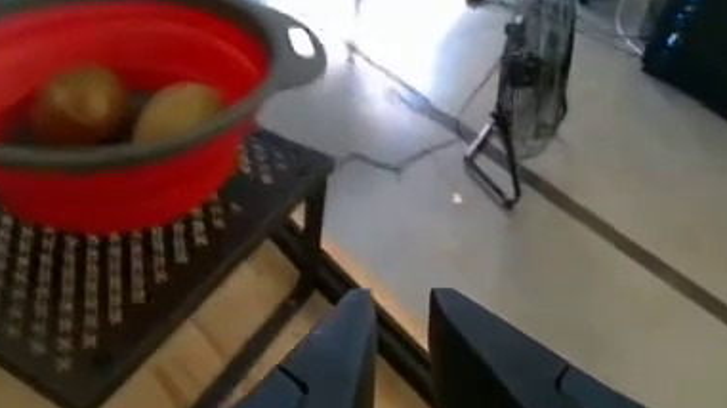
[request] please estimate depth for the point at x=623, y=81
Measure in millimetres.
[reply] 2640 mm.
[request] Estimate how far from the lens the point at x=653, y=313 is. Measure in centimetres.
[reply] 166.3 cm.
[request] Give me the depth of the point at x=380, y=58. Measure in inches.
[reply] 100.9 in.
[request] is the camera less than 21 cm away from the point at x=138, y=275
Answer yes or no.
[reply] No.
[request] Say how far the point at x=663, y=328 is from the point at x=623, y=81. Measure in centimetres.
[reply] 136.1 cm.
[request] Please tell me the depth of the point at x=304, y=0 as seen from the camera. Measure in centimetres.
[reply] 290.8 cm.
